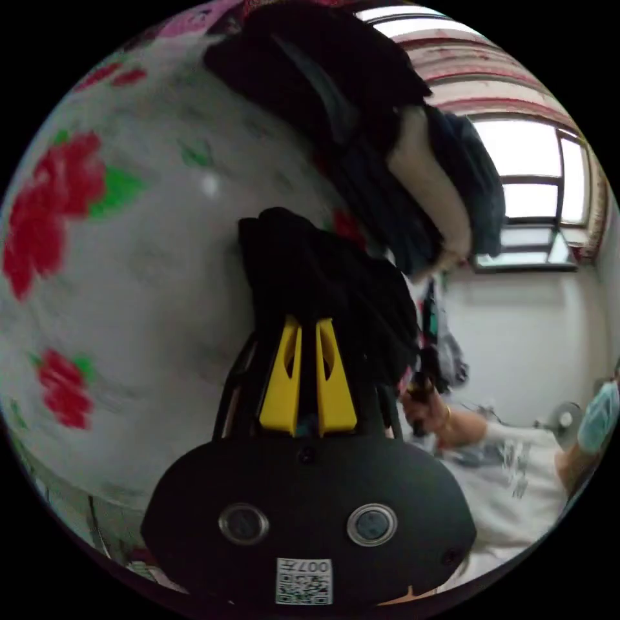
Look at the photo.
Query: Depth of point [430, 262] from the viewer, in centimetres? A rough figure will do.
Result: Estimated at 49 centimetres.
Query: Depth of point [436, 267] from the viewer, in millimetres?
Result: Roughly 480 millimetres from the viewpoint.
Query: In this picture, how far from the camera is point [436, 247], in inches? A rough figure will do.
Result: Roughly 17 inches from the viewpoint.
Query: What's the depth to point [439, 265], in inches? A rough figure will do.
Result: 18 inches or so.
